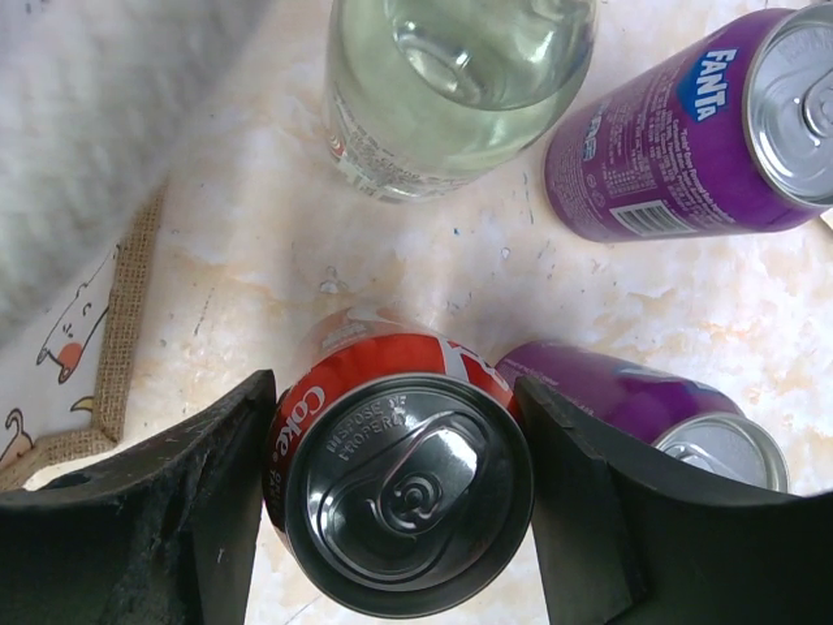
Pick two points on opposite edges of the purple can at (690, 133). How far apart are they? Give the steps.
Real size ≈ 5.8 cm
Edges: (685, 50), (698, 234)
Size in pixels = √((698 - 685)² + (234 - 50)²) = 184 px
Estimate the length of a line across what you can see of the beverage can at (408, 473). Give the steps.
Real size ≈ 6.1 cm
Edges: (273, 423), (529, 519)
Size in pixels = √((529 - 273)² + (519 - 423)²) = 273 px
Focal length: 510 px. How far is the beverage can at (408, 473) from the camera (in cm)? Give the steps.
Distance from the camera = focal length · real size / size in pixels = 510 · 6.1 / 273 = 11.4 cm
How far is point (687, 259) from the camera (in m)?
0.264
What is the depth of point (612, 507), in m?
0.083
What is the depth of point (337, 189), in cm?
22.5
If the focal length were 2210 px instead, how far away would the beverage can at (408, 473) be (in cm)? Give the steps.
Distance from the camera = focal length · real size / size in pixels = 2210 · 6.1 / 273 = 49.4 cm
